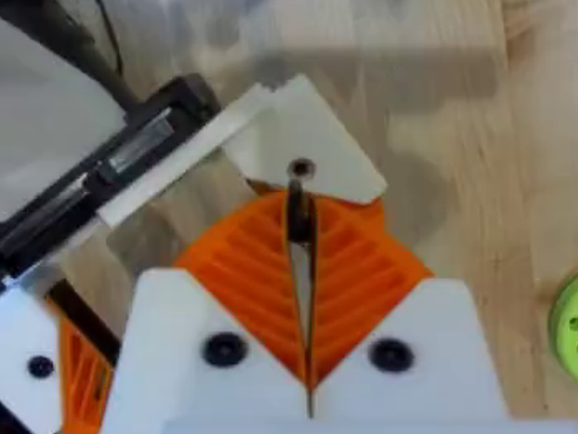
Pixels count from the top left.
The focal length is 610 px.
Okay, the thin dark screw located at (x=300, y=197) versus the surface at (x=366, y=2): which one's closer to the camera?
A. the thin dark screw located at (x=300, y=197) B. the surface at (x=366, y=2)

A. the thin dark screw located at (x=300, y=197)

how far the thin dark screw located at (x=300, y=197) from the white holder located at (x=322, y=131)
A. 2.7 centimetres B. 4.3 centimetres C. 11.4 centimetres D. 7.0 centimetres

B. 4.3 centimetres

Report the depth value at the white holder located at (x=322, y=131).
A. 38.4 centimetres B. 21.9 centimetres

B. 21.9 centimetres

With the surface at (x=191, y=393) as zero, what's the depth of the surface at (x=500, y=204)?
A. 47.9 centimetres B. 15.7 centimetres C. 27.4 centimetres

C. 27.4 centimetres

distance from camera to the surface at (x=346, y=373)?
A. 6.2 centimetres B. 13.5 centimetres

B. 13.5 centimetres

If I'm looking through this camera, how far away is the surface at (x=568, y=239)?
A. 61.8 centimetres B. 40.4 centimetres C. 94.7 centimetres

B. 40.4 centimetres

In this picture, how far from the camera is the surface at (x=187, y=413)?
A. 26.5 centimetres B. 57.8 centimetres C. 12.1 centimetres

C. 12.1 centimetres

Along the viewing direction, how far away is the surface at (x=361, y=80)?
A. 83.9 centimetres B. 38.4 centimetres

B. 38.4 centimetres

